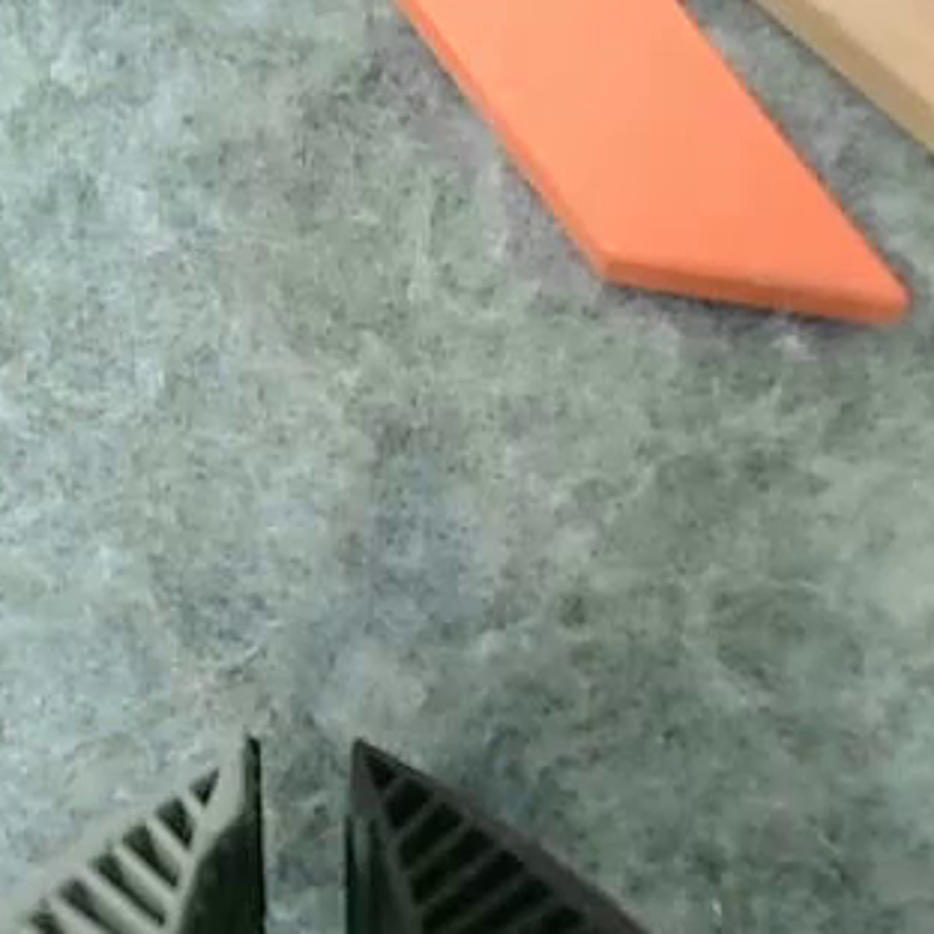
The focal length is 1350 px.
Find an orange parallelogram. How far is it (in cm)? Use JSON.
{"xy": [651, 136], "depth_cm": 15.4}
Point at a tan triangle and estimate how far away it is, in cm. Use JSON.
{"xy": [878, 16], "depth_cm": 15.9}
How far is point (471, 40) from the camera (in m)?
0.16
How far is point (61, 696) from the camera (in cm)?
15.0
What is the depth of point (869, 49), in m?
0.16
